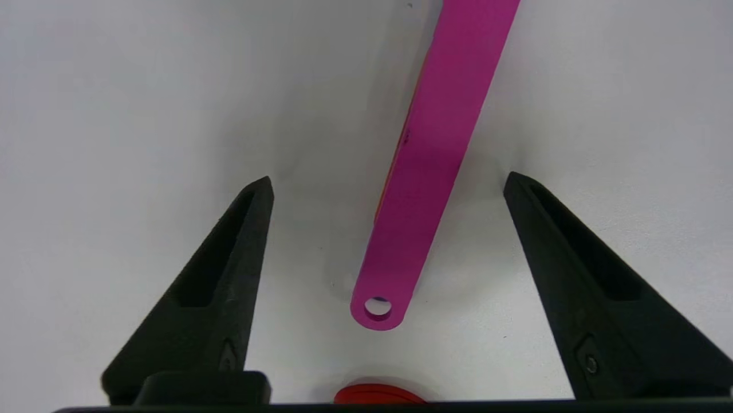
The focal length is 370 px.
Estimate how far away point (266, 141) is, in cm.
12.9
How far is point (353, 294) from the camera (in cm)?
13.2
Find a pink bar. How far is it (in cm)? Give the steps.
Pixel: (426, 172)
Endpoints: (397, 147), (459, 169)
Size in the image = √((459 − 397)² + (169 − 147)²) = 66 px
Real size ≈ 2.1 cm
Depth = focal length × real size / size in the image = 370 × 2.1 / 66 = 11.8 cm
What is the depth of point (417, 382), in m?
0.15
